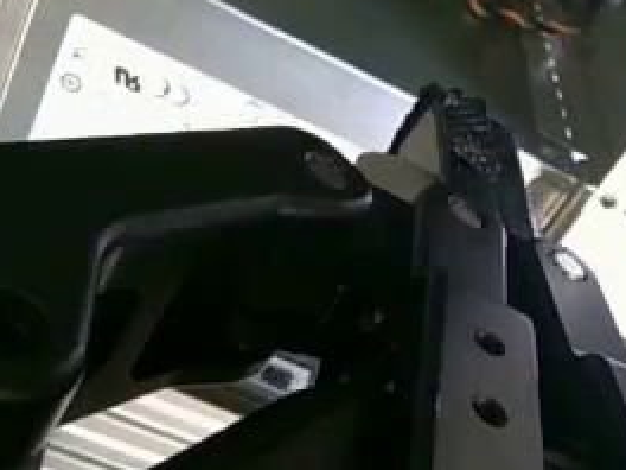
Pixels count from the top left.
* **farther-by the point at (387, 72) vs the point at (326, 376):** 11.1 cm
* **lens-to-point at (79, 236) distance:** 8.5 cm
* **viewer distance to the point at (432, 141):** 14.2 cm
* **the point at (103, 74) vs the point at (15, 267) farther:** the point at (103, 74)
* **distance camera to the point at (416, 371):** 8.5 cm
* **distance from the point at (387, 72) to the point at (103, 74):** 6.6 cm
